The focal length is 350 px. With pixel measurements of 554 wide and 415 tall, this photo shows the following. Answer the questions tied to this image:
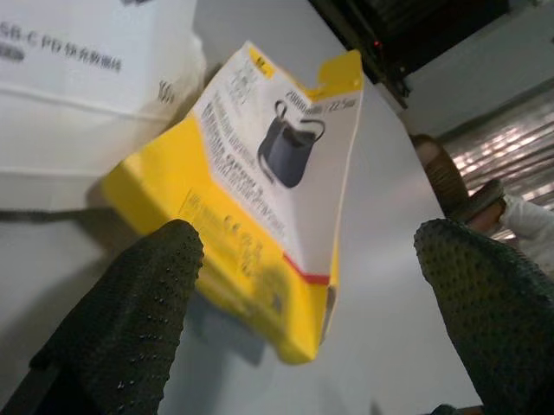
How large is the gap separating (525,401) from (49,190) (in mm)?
121

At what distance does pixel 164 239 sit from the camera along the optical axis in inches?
3.17

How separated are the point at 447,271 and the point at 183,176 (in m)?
0.084

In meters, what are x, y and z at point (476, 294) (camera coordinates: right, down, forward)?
(0.043, 0.019, 0.076)

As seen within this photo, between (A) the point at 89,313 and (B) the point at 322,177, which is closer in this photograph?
(A) the point at 89,313

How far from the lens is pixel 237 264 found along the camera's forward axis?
0.125 m

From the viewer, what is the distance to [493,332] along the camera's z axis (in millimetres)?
70

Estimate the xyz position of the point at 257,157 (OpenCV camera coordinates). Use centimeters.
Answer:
(-1.1, -2.4, 17.5)

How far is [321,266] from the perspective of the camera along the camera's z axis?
6.48 inches

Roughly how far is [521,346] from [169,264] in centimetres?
7.0

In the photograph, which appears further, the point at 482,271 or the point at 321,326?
the point at 321,326

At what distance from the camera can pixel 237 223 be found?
136mm

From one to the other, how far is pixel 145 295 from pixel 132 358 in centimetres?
1.1

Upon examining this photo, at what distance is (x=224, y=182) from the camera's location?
14.0 centimetres

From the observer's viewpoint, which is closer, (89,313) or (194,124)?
(89,313)

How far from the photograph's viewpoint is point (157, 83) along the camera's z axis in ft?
0.377

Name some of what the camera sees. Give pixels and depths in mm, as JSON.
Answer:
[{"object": "yellow carton", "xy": [259, 198], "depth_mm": 159}]

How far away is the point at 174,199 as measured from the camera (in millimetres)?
111
